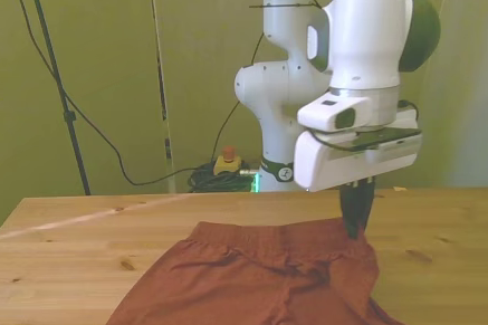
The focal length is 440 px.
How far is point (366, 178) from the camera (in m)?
0.615
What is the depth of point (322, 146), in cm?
54.1
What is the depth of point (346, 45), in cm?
52.1
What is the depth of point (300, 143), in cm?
56.5
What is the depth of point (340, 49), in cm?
53.0
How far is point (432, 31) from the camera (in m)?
0.583
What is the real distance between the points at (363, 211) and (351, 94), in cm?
17.7
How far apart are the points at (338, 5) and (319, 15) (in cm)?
7.4
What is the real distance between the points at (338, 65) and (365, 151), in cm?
11.9
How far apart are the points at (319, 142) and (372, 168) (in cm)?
11.1
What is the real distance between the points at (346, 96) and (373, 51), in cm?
5.8
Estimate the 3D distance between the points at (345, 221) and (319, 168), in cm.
12.8
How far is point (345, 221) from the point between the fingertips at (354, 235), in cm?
2.8
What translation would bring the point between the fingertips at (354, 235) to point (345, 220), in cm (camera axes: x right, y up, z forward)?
-1.7, 2.2, -1.1
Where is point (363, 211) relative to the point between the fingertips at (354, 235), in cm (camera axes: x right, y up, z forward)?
0.5, 3.5, -2.4
